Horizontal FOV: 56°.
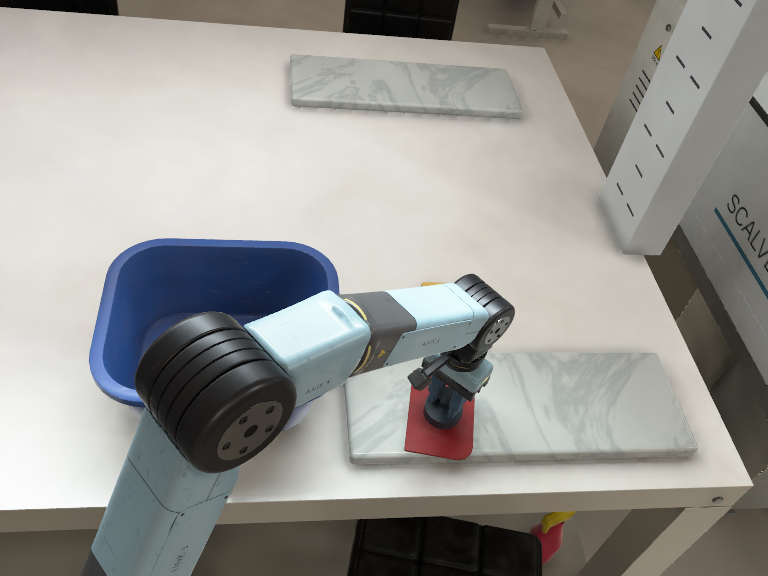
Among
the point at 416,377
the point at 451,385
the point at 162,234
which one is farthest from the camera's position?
the point at 162,234

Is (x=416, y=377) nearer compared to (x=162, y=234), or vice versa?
(x=416, y=377)

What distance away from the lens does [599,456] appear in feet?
3.967

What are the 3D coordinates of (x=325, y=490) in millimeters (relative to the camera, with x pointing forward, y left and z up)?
(1115, 90, -312)

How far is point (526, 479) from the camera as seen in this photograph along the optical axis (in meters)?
1.175

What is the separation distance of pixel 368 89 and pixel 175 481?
4.531 ft

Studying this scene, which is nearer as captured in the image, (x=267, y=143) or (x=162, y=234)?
(x=162, y=234)

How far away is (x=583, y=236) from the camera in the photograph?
1.609m

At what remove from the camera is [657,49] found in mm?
2083

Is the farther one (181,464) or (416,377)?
(416,377)

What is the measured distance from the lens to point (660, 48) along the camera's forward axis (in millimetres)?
2067

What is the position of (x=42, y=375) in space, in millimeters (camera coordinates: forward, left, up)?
(1186, 560, -144)

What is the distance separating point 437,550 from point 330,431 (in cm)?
36.7

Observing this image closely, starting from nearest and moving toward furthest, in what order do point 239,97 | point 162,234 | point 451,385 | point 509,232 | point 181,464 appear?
point 181,464 < point 451,385 < point 162,234 < point 509,232 < point 239,97

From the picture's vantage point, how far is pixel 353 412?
46.64 inches

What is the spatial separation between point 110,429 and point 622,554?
3.388 feet

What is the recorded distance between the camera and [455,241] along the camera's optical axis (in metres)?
1.542

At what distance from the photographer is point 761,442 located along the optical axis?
2035 mm

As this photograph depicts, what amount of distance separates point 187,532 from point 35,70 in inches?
57.23

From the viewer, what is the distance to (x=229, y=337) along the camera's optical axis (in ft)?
2.143

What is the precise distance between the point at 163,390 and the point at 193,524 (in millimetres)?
163

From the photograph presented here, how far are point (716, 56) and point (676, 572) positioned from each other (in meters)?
1.576

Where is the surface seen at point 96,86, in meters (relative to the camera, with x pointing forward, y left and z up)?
(1.746, 0.695, 0.487)
